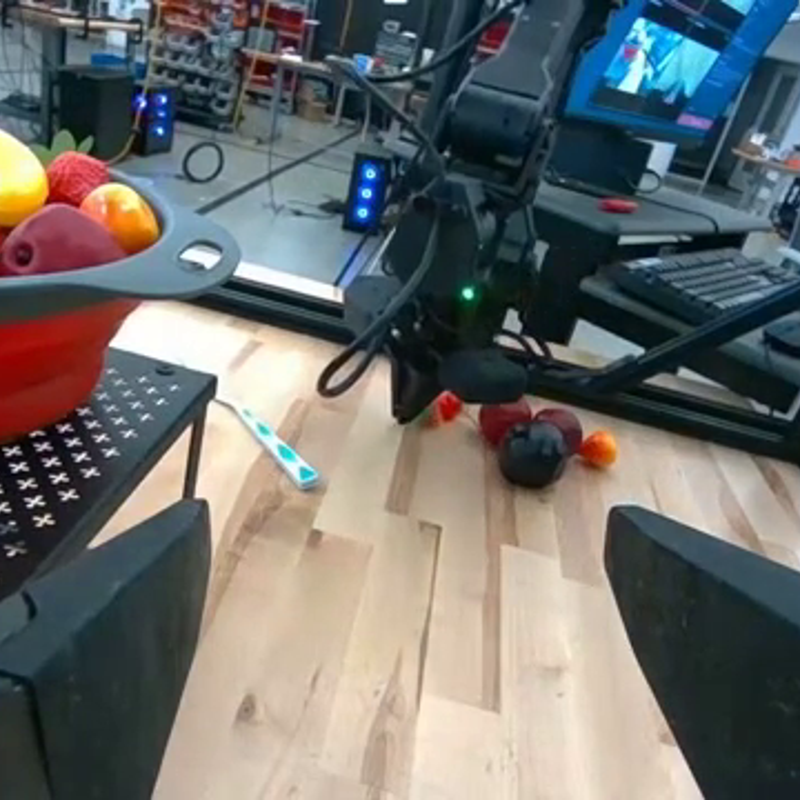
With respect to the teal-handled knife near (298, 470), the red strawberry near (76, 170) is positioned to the left in the frame.
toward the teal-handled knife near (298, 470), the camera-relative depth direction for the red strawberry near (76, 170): farther
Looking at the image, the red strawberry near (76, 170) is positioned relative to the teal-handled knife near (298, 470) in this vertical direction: up.
